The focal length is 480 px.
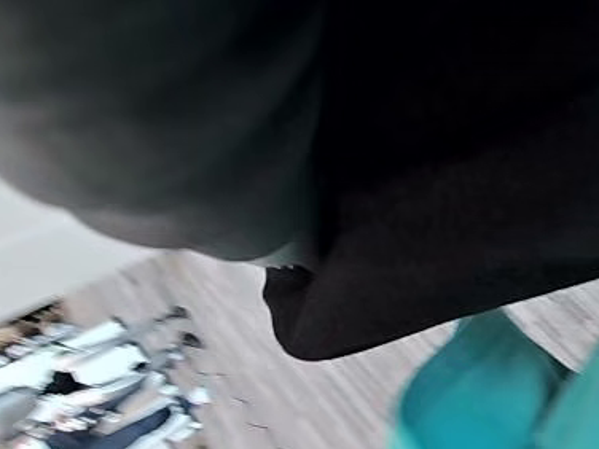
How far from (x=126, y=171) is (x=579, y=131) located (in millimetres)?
79

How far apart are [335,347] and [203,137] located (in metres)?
0.054

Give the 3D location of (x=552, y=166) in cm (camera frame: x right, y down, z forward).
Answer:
(4.8, -1.1, 8.9)

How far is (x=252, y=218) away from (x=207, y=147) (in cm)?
1.7

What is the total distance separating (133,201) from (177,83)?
0.076ft

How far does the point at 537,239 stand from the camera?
3.54 inches

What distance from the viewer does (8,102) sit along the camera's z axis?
6.8 centimetres

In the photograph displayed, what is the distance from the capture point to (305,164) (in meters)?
0.092

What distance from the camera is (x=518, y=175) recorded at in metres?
0.091

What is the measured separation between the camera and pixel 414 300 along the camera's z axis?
0.301 feet

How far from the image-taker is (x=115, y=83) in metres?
0.067

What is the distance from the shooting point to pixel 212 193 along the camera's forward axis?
0.087m

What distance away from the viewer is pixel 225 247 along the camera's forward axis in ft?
0.310

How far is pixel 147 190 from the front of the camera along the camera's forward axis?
8.2cm

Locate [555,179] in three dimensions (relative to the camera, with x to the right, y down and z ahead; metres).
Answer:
(0.049, -0.009, 0.089)

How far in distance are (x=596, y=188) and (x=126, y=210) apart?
8.5 centimetres

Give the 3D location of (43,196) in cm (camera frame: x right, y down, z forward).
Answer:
(-4.2, -0.4, 8.7)
